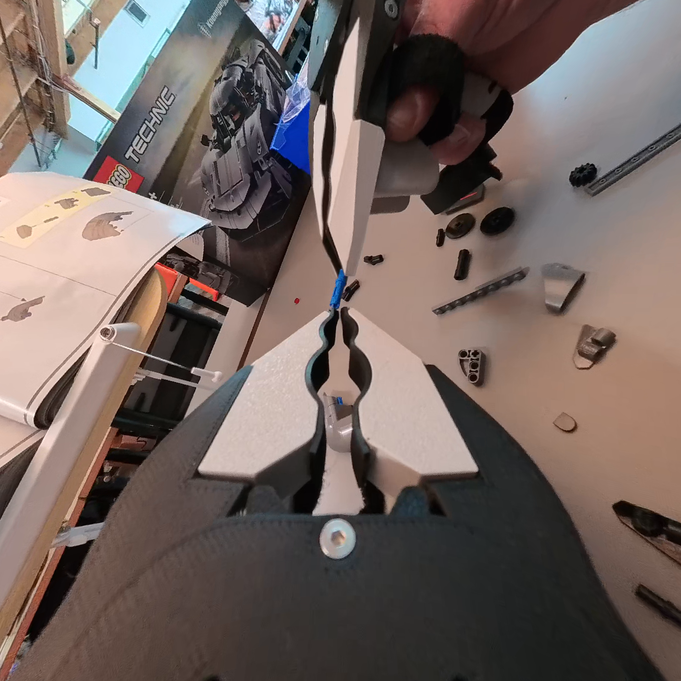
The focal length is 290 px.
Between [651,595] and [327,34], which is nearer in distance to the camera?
[651,595]

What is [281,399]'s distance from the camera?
0.269 feet

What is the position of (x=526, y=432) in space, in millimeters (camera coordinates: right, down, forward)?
(103, 51, 157)

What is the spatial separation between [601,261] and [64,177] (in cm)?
49.9

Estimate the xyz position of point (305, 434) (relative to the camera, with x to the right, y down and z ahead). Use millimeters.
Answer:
(-9, 24, 72)

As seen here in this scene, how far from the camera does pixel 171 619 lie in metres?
0.041

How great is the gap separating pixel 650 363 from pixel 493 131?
0.150 metres

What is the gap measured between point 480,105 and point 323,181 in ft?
0.323

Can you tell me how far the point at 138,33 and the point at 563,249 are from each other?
7509 mm

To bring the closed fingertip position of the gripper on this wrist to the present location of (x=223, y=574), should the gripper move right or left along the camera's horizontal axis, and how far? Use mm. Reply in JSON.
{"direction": "left", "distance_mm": 19}

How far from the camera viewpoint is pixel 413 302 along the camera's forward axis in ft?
0.825

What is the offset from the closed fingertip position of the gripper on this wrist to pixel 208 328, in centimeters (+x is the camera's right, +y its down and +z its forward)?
(-59.4, -3.6, 113.2)

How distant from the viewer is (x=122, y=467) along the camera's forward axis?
6.738 feet

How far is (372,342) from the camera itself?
10.6 centimetres

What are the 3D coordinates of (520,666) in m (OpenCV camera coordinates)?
(0.023, 0.042, 0.037)

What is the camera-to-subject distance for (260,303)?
500 millimetres

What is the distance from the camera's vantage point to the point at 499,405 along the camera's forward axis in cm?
17.2

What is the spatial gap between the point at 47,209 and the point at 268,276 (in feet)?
0.885

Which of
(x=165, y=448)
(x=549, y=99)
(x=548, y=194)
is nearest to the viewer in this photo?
(x=165, y=448)

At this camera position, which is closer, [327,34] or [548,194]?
[327,34]

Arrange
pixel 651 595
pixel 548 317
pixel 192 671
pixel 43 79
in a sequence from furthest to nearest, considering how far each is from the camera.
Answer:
pixel 43 79 > pixel 548 317 > pixel 651 595 > pixel 192 671

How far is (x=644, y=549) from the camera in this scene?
11.5 centimetres

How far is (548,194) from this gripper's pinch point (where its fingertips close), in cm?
17.7

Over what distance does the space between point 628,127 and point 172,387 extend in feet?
4.480

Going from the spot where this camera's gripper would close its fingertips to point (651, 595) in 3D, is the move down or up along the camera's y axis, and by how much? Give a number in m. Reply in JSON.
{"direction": "down", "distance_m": 0.111}

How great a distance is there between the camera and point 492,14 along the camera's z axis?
0.415 feet

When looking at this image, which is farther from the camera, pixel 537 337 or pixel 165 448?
pixel 537 337
